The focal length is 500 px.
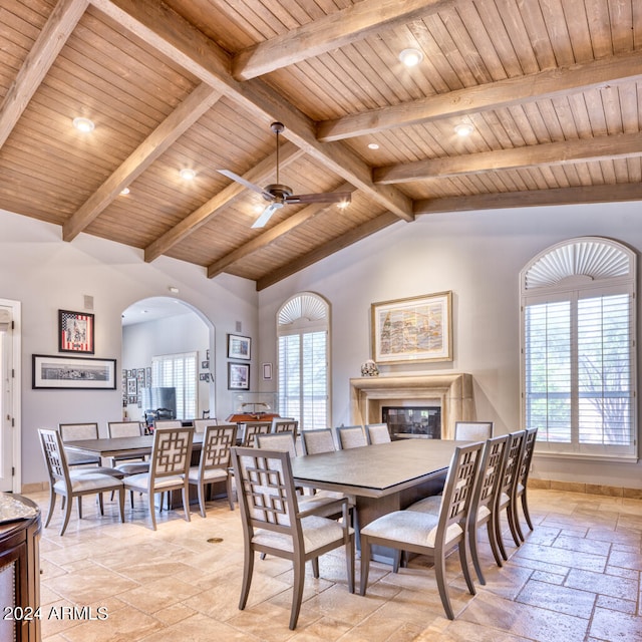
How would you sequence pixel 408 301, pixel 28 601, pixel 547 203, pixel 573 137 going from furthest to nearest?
1. pixel 408 301
2. pixel 547 203
3. pixel 573 137
4. pixel 28 601

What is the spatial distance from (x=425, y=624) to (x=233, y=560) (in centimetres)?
159

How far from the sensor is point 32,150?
5.21m

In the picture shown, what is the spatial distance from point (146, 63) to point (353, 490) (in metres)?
3.93

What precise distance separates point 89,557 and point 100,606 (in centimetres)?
97

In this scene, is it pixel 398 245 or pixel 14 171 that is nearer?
pixel 14 171

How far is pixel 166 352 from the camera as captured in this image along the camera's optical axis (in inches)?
477

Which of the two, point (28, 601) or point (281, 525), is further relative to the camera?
point (281, 525)

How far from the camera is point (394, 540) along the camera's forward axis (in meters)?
2.91

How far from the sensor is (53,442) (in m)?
4.55

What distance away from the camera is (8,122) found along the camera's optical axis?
451 centimetres

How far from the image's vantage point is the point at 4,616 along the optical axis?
1309 millimetres

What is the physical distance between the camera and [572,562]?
3.67 metres

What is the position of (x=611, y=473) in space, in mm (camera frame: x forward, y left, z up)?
(5859, -3408, -1795)

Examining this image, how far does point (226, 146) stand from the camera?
224 inches

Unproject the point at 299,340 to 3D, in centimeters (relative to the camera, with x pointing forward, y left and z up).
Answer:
(891, 39, -35)

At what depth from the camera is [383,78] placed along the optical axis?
433 centimetres

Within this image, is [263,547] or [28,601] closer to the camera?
[28,601]

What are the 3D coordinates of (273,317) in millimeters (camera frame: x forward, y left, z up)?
(9328, 890, 66)

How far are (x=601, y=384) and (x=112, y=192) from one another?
242 inches

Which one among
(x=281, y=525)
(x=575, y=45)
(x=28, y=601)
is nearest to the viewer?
(x=28, y=601)

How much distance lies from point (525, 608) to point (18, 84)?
5.43 metres

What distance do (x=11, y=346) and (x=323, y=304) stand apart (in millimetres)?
4608
